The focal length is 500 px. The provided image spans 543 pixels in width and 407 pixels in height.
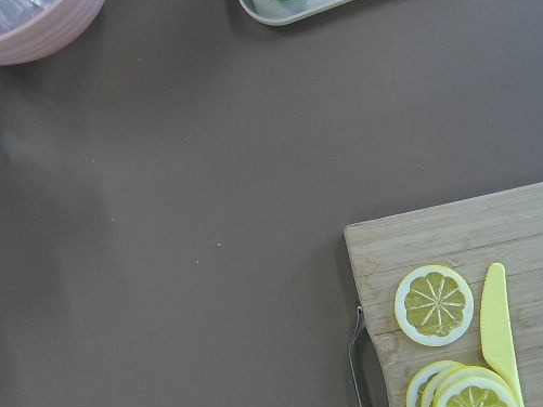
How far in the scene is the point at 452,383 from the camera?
0.338 meters

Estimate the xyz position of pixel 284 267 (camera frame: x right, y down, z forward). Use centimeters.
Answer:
(1.0, 5.0, 39.4)

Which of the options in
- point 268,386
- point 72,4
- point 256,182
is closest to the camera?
point 72,4

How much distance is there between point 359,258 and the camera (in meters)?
0.372

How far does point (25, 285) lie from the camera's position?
1.341 feet

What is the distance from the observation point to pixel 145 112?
0.424 meters

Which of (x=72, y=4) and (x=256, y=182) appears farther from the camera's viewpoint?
(x=256, y=182)

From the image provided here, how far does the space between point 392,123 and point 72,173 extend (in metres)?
0.265

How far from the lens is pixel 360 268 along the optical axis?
1.217 ft

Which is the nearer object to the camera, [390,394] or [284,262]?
[390,394]

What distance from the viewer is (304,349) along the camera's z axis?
38.2 centimetres

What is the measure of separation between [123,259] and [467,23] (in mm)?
341

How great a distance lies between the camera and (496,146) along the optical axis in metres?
0.394

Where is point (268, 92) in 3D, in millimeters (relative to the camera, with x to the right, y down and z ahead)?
(-3, -92, 418)

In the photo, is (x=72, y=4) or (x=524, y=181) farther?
(x=524, y=181)

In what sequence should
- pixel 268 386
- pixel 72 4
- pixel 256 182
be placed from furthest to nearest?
pixel 256 182
pixel 268 386
pixel 72 4

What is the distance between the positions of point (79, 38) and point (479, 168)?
0.350 meters

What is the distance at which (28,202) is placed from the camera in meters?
0.420

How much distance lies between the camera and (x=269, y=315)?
388 millimetres

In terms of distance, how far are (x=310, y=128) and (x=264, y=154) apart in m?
0.043

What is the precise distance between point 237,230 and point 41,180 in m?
0.168

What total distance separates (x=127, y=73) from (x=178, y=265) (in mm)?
169

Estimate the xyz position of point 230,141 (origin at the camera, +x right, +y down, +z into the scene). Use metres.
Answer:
(-0.033, -0.051, 0.414)
